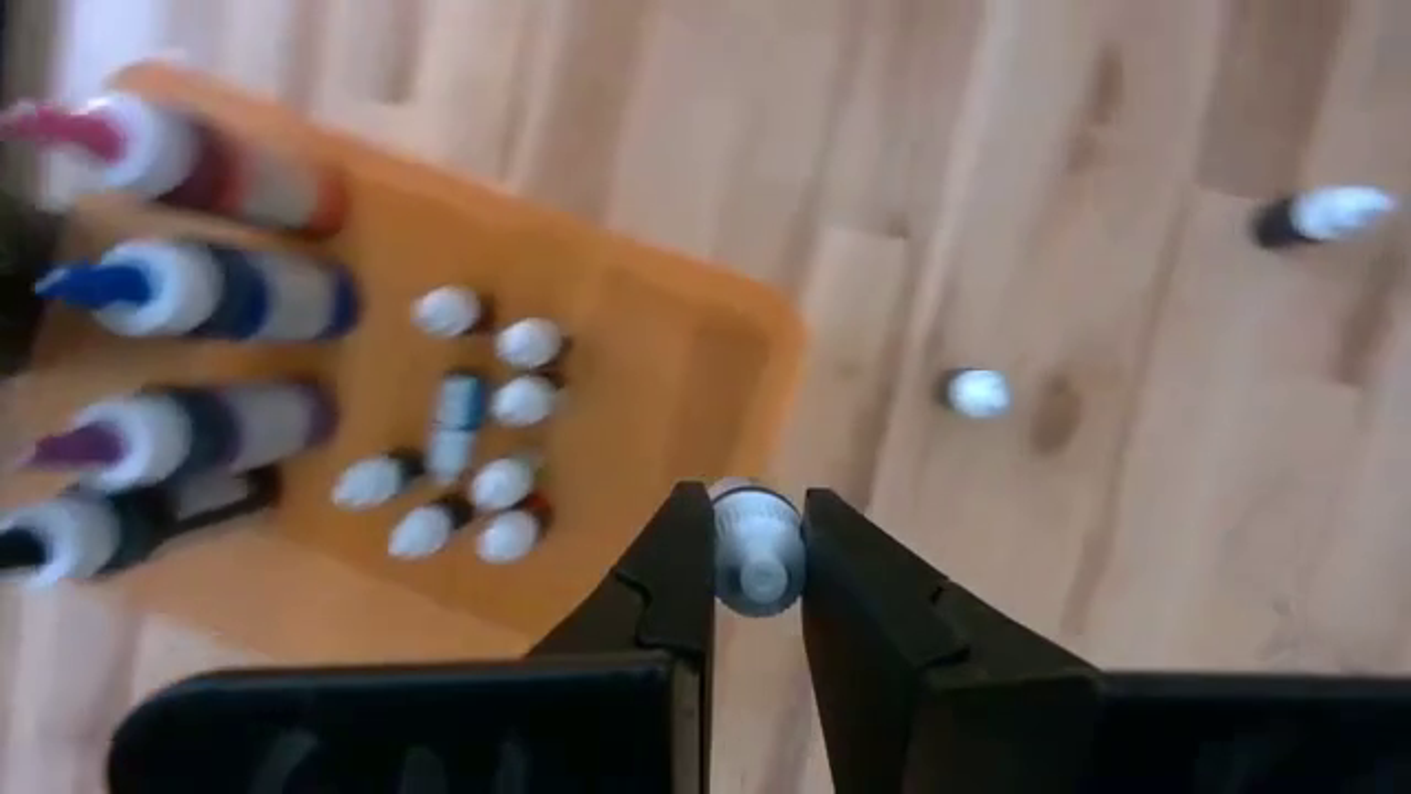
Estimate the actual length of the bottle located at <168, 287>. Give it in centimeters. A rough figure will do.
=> About 11 cm
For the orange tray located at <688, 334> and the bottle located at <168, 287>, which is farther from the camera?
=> The orange tray
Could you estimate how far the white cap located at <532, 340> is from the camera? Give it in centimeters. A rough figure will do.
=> About 26 cm
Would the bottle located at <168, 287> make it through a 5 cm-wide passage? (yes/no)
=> Yes
